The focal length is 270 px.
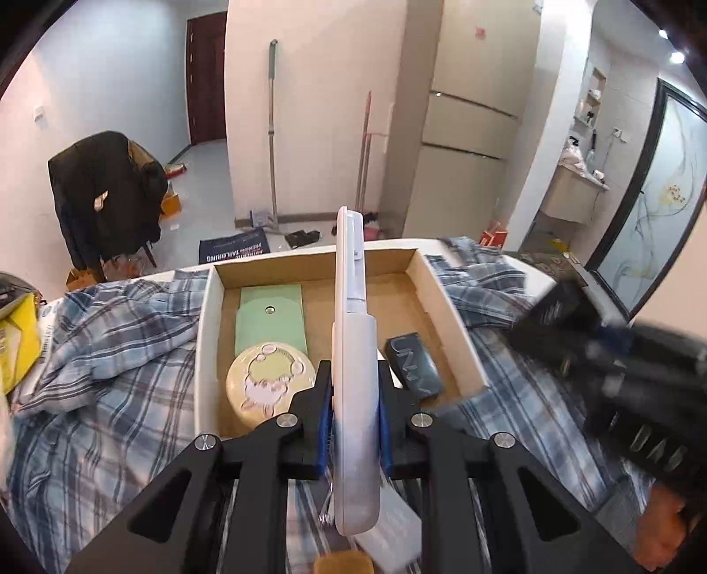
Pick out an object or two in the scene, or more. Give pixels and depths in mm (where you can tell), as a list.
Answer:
- plaid shirt (110, 345)
- round tin (269, 384): 184 mm
- long white case (353, 353): 96 mm
- dark small box (413, 364): 242 mm
- open cardboard box (442, 296): 275 mm
- green card (271, 318): 268 mm

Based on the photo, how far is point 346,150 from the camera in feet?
4.63

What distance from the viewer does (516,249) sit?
5.616 feet

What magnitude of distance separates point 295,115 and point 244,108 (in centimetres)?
28.7

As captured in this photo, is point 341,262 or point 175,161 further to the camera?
point 175,161

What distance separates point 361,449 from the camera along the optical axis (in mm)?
81

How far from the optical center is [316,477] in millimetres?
62

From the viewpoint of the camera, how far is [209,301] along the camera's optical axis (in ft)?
0.79

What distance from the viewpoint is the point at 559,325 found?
0.10m

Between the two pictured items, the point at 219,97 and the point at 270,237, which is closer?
the point at 270,237

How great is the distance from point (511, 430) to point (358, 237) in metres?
0.24

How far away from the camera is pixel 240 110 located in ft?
3.65

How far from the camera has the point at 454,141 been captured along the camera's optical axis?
102.1cm

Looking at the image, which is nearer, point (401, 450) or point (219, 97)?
point (401, 450)

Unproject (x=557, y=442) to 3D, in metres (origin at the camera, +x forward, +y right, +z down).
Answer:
(0.200, 0.221, 0.156)

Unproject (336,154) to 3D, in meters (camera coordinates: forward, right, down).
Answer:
(1.421, -0.094, -0.833)

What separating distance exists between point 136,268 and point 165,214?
666mm

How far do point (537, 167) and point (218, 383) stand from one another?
70.33 inches
